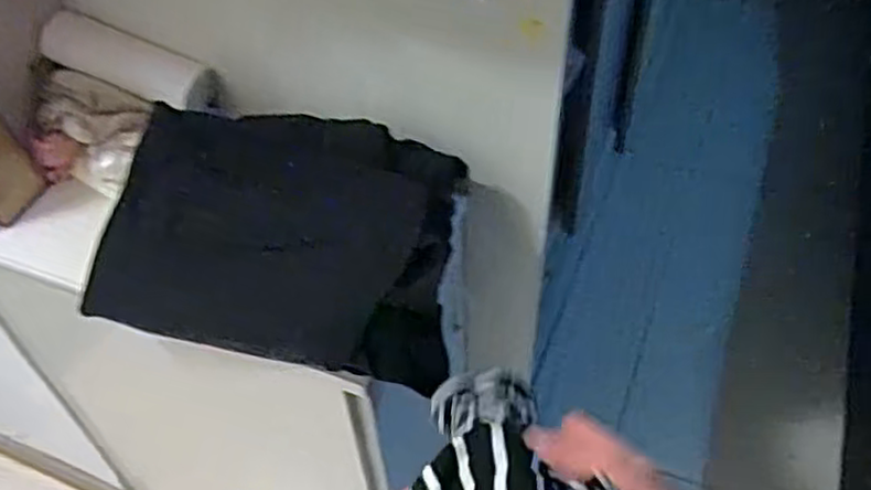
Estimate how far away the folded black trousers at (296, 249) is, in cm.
78.3
